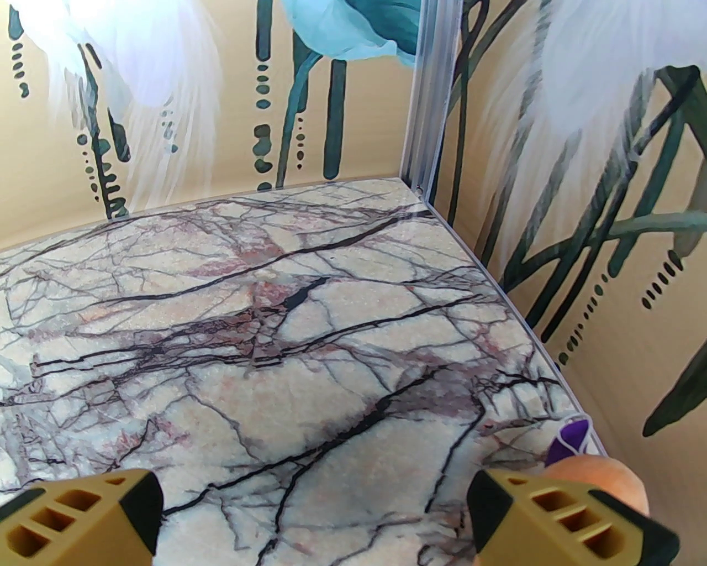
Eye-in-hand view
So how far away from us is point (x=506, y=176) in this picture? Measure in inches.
14 in
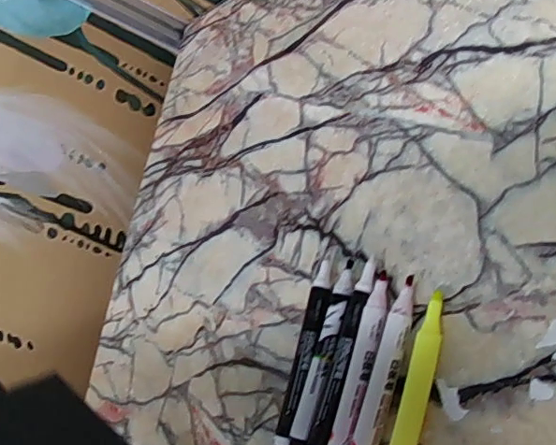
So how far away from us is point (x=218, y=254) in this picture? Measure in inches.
22 in
